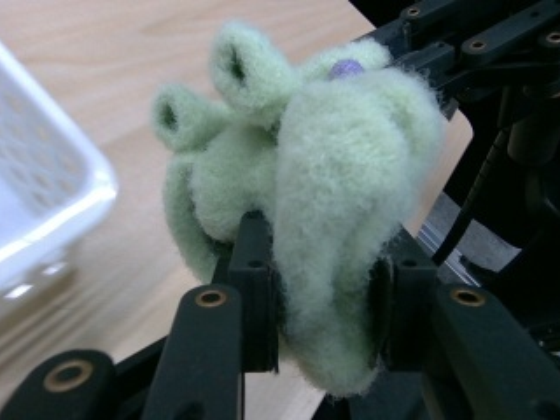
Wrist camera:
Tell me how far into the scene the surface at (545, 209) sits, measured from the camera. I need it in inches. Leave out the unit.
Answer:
11.3
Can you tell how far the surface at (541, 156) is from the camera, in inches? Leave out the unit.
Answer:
8.3
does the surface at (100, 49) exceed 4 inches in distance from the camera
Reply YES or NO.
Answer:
YES
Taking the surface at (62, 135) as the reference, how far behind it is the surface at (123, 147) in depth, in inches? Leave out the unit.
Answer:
4.0
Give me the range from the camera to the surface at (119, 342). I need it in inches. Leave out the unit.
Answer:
6.9
